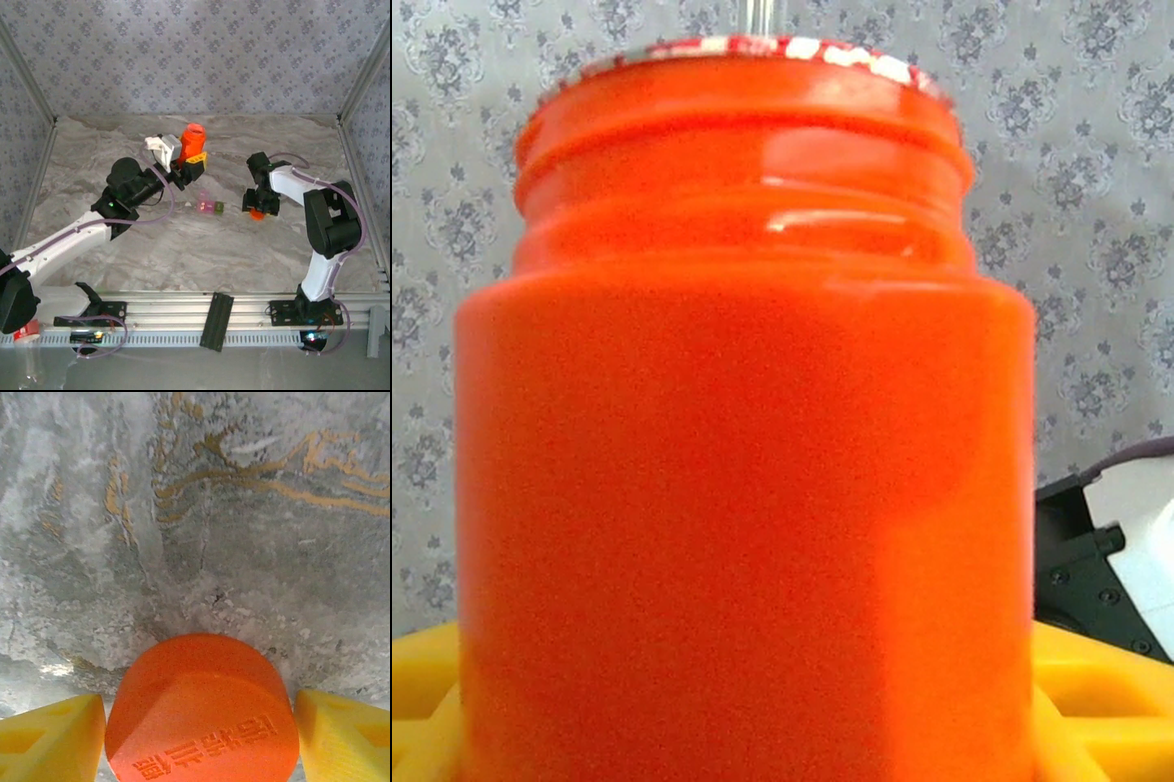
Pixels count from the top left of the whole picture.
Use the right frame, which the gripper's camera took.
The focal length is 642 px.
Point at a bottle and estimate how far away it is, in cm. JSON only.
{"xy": [747, 458], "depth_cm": 4.8}
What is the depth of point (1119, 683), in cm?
6.5
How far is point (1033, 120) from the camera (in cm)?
57.0
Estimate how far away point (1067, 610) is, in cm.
23.4
